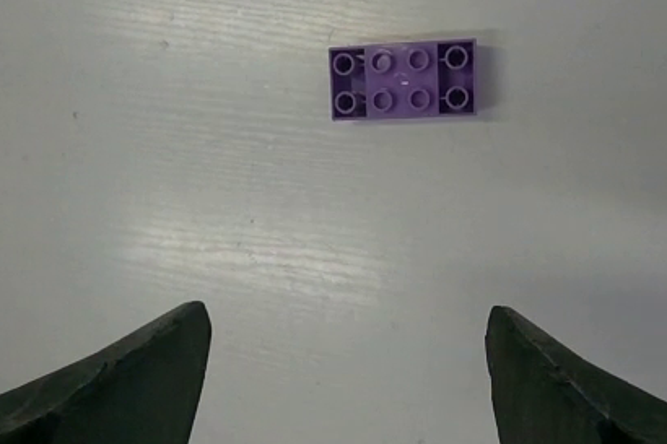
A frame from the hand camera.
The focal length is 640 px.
Question: What's the depth of the purple lego in this frame? No need to be exact.
Answer: around 27 centimetres

Question: Measure the purple lego for me, longest side. No need to be exact.
Answer: around 6 centimetres

Question: is the purple lego thinner than 6 centimetres across
Answer: yes

